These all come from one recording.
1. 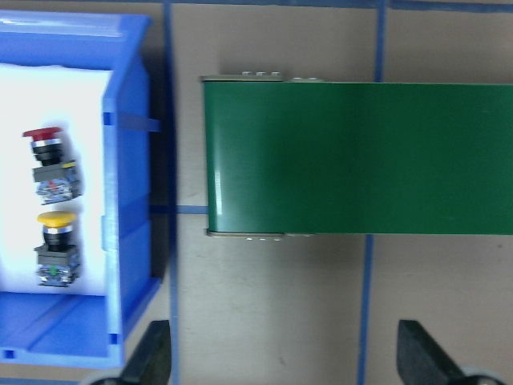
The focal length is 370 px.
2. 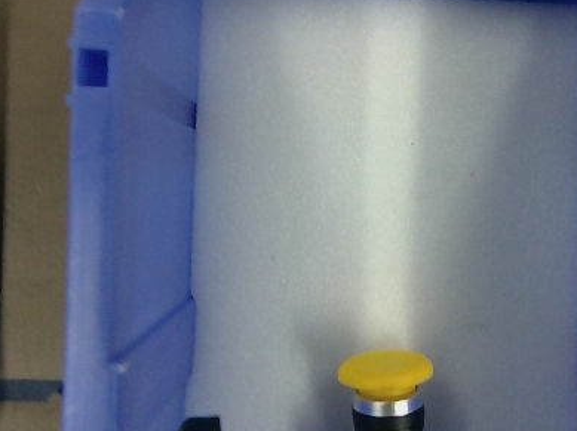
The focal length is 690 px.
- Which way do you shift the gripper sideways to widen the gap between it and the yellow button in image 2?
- right
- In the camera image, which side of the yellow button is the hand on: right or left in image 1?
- right
